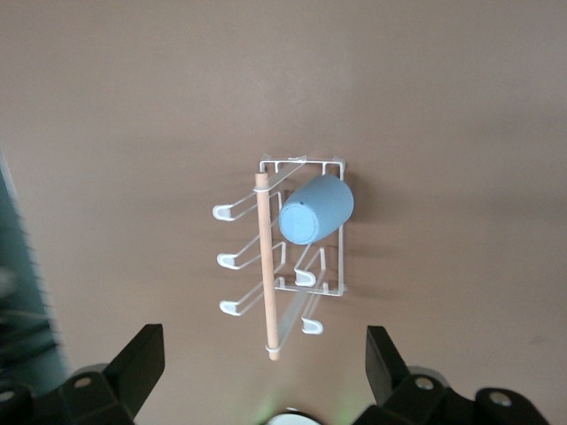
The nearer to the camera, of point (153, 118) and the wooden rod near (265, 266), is the wooden rod near (265, 266).
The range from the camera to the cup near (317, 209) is 0.397 meters.
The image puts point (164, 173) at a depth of 0.631 meters.
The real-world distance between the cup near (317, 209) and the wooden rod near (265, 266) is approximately 0.093 meters.
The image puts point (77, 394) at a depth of 0.099 meters.
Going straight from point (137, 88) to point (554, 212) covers 0.669 meters.
